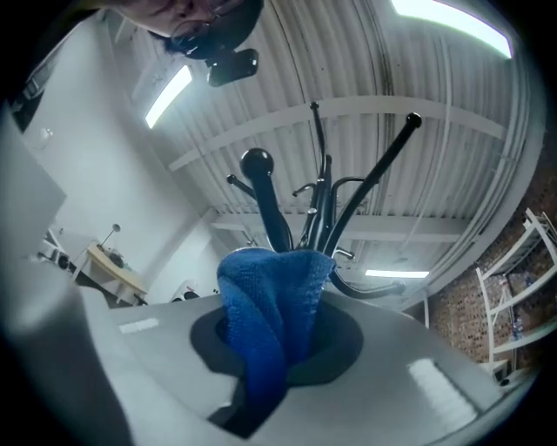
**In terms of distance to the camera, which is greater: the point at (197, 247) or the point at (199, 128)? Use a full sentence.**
Between the point at (197, 247) and the point at (199, 128), the more distant from the lens is the point at (197, 247).

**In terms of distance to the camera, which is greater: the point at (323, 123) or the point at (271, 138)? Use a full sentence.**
Between the point at (323, 123) and the point at (271, 138), the more distant from the lens is the point at (271, 138).

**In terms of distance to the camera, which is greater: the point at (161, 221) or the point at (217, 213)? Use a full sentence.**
Between the point at (161, 221) and the point at (217, 213), the more distant from the lens is the point at (217, 213).

